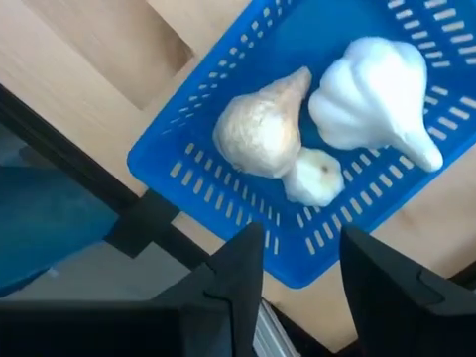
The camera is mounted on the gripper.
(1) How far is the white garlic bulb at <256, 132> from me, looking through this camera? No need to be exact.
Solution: Approximately 147 millimetres.
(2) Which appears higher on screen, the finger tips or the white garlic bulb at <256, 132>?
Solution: The white garlic bulb at <256, 132> is higher in the image.
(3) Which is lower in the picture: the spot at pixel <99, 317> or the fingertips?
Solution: In the picture, the spot at pixel <99, 317> appears lower than the fingertips.
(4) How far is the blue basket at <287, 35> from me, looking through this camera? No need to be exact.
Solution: Approximately 173 millimetres.
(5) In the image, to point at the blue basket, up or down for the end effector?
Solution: Move up in the image.
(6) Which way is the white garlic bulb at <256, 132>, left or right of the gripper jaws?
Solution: Left!
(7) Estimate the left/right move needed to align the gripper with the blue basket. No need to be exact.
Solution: Probably 4 millimetres to the left.
